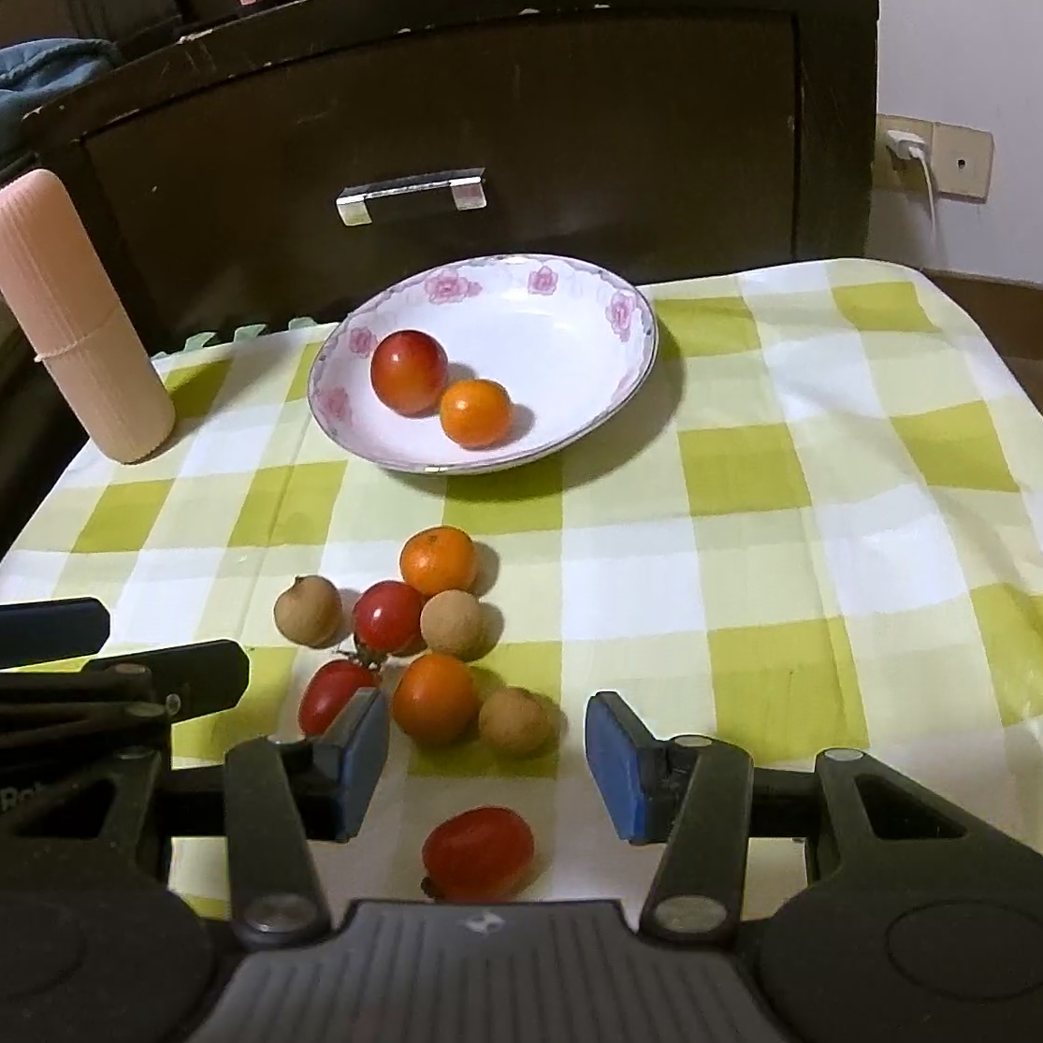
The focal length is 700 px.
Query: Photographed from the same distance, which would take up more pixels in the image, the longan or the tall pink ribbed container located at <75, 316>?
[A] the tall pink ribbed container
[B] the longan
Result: [A]
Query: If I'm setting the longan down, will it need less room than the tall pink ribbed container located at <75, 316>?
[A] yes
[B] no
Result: [A]
